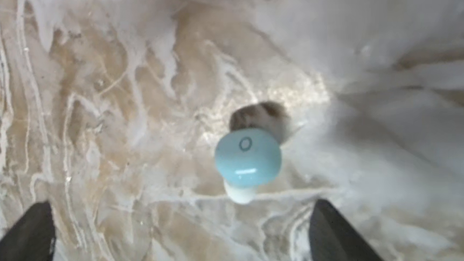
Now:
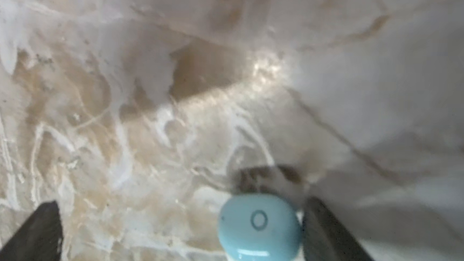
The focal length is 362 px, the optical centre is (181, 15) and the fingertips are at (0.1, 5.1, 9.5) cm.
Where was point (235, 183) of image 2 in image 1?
[229, 125]
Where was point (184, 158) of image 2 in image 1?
[187, 108]
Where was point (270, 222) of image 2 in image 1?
[254, 143]
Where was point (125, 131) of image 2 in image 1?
[140, 90]
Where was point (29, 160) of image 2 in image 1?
[62, 131]
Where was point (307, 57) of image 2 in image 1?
[272, 6]
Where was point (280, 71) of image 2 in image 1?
[254, 19]
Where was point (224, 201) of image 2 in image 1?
[220, 139]
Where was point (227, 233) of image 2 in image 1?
[222, 159]
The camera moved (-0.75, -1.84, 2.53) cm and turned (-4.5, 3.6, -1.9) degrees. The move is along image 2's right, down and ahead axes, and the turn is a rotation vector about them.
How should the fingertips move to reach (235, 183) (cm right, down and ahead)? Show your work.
Same point in image 1: (229, 125)
Lens distortion: small
Without the rotation = (229, 125) rotated by (4.5, -3.6, 1.9) degrees = (202, 95)
Shift in y = 95 - 183 = -88 px
Pixels from centre = 95 - 15 = 80 px
Depth = (focal length * move down - pixels from centre * move ahead) / shift = (362 * (-1.84) - 80 * 2.53) / (-88) = (-666.08 - 202.4) / (-88) = -868.48 / (-88) = 9.9 cm
Right of the camera: about 1.5 cm
Down from the camera: about 4.3 cm
Offset = (right, down, depth) - fingertips = (1.5, 4.3, 9.9) - (0.1, 5.1, 9.5) = (1.4, -0.8, 0.4) cm
If I closed now, would that point be between the fingertips? maybe
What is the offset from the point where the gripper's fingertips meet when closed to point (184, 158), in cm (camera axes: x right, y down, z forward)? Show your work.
Same point in image 1: (187, 108)
Lens distortion: small
Without the rotation = (187, 108) rotated by (4.5, -3.6, 1.9) degrees = (162, 78)
Shift in y = 78 - 158 = -80 px
Pixels from centre = 78 - 15 = 63 px
Depth = (focal length * move down - pixels from centre * move ahead) / shift = (362 * (-1.84) - 63 * 2.53) / (-80) = (-666.08 - 159.39) / (-80) = -825.47 / (-80) = 10.3 cm
Right of the camera: about 0.1 cm
Down from the camera: about 3.8 cm
Offset = (right, down, depth) - fingertips = (0.1, 3.8, 10.3) - (0.1, 5.1, 9.5) = (0.0, -1.3, 0.8) cm
If I closed now, would that point be between the fingertips? maybe
